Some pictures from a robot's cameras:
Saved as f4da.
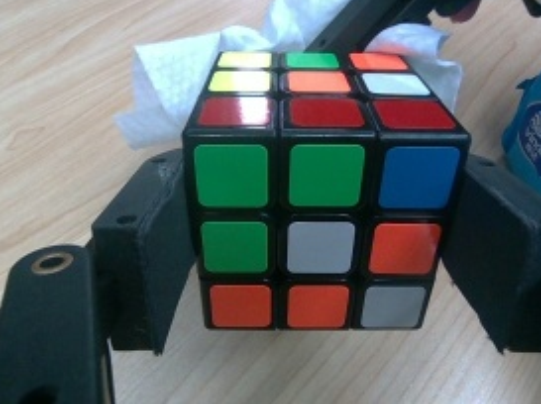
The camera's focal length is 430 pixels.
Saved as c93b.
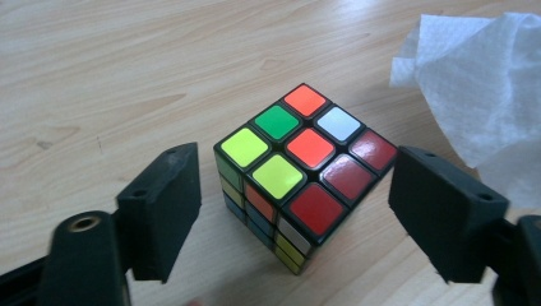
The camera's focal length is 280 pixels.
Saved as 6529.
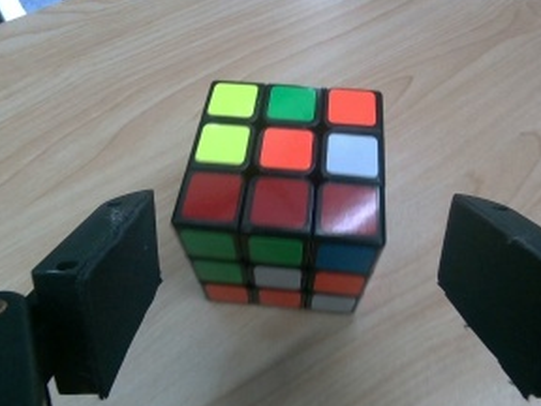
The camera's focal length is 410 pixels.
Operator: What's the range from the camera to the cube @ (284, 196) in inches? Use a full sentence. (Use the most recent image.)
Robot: The distance between the camera and the cube @ (284, 196) comes out to 4.3 in.
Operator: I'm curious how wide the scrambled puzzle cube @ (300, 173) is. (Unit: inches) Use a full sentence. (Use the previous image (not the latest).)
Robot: From the image, the width of the scrambled puzzle cube @ (300, 173) is estimated at 2.1 in.
